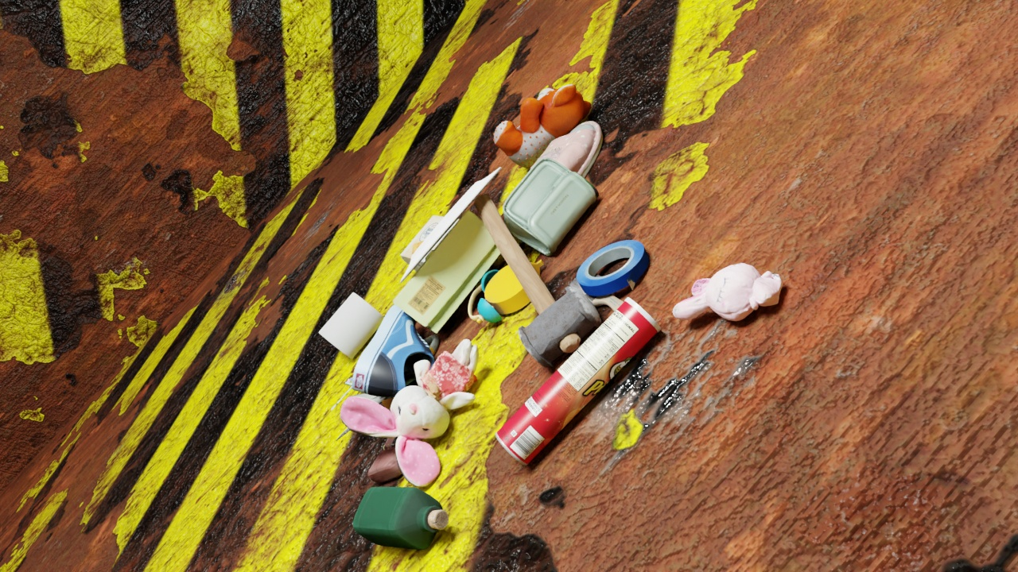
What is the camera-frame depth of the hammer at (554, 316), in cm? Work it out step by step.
Edge pixels: (475, 204), (598, 326)
Physical span across the view ≈ 23.6 cm
Span in pixels = √((598 - 475)² + (326 - 204)²) = 173 px
Focal length ≈ 730 px
Distance = focal length × physical span / span in pixels = 730 × 23.6 / 173 = 99.6 cm
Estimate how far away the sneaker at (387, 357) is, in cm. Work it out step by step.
Edge pixels: (405, 312), (356, 390)
Physical span across the view ≈ 14.0 cm
Span in pixels = √((405 - 356)² + (390 - 312)²) = 92 px
Distance = focal length × physical span / span in pixels = 730 × 14.0 / 92 = 111.1 cm
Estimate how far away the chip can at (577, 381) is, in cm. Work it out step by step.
Edge pixels: (646, 311), (508, 451)
Physical span across the view ≈ 22.0 cm
Span in pixels = √((646 - 508)² + (451 - 311)²) = 197 px
Distance = focal length × physical span / span in pixels = 730 × 22.0 / 197 = 81.5 cm
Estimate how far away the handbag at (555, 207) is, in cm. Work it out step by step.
Edge pixels: (575, 172), (521, 241)
Physical span across the view ≈ 13.3 cm
Span in pixels = √((575 - 521)² + (241 - 172)²) = 88 px
Distance = focal length × physical span / span in pixels = 730 × 13.3 / 88 = 110.3 cm
